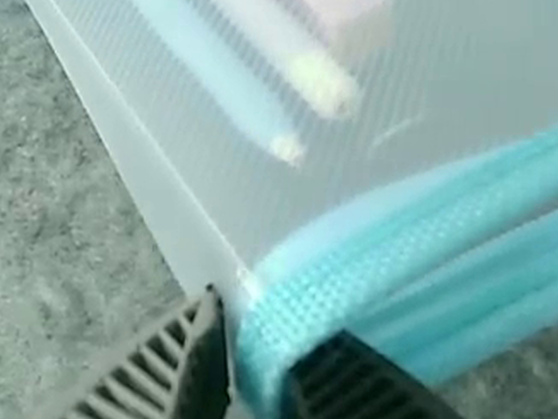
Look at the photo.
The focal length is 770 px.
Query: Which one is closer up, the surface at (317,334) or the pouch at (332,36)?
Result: The surface at (317,334).
